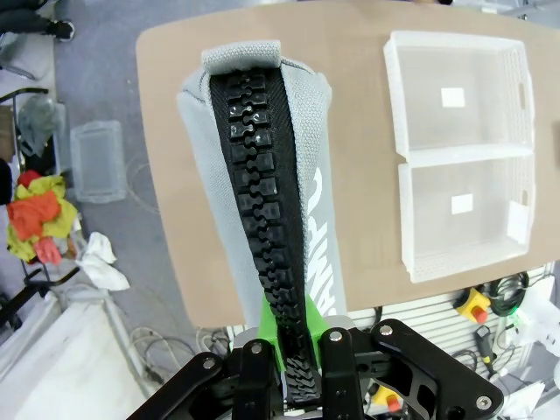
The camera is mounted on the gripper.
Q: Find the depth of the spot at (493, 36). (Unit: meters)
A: approximately 0.477 meters
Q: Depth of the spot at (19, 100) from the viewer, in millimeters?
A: approximately 1000 millimeters
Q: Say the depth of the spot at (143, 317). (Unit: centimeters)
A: approximately 147.7 centimeters
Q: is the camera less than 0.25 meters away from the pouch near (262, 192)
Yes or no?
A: yes
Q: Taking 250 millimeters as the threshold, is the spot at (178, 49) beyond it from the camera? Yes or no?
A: yes
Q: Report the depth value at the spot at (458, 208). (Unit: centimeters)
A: approximately 59.3 centimeters
